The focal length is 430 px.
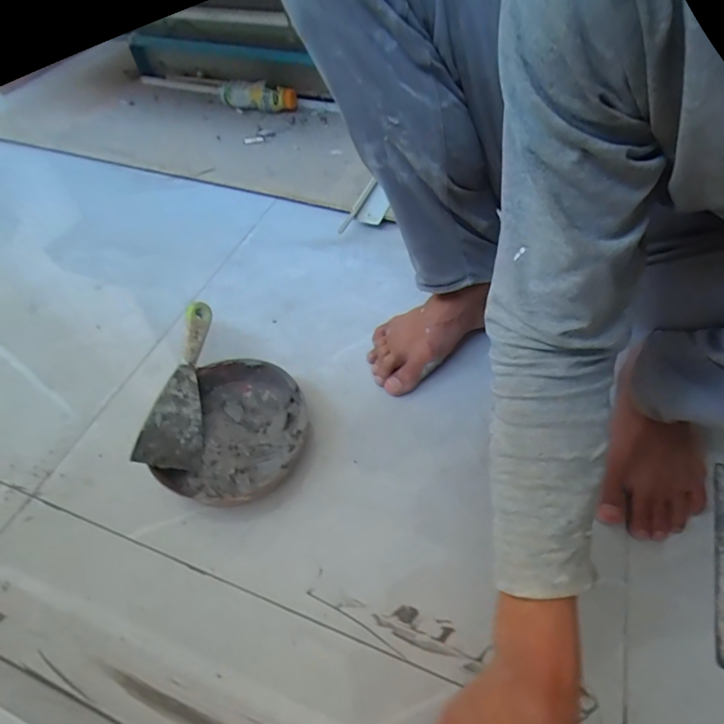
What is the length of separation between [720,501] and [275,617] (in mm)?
457

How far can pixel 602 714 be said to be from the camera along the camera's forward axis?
34.8 centimetres

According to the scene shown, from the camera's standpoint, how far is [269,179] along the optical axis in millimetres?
805

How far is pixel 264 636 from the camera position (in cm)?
38.5

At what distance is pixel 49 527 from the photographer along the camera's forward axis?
1.477 ft

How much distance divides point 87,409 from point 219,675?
0.344 m

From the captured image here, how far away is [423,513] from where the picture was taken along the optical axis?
1.473 feet

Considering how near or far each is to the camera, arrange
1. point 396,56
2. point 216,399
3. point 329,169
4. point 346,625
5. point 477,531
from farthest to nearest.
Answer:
point 329,169
point 216,399
point 477,531
point 346,625
point 396,56

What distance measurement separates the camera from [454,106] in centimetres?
33.7

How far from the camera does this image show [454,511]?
0.446 metres

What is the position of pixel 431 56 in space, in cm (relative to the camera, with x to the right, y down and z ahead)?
(4.9, -21.7, 30.4)

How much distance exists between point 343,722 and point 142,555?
243 mm

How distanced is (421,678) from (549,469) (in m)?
0.215

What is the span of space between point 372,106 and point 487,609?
44.0 cm

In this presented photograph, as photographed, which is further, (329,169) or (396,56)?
(329,169)

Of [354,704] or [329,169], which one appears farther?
[329,169]

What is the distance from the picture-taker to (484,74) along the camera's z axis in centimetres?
31.9

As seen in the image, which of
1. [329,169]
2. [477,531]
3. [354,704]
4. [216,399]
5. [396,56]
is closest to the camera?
[396,56]

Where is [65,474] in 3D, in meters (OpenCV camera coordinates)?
(-0.335, 0.127, 0.485)

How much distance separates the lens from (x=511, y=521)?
0.315 m

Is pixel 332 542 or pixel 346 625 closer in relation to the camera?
pixel 346 625

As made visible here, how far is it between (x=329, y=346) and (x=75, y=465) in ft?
1.080

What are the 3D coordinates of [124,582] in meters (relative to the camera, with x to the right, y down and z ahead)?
(-0.231, 0.215, 0.418)
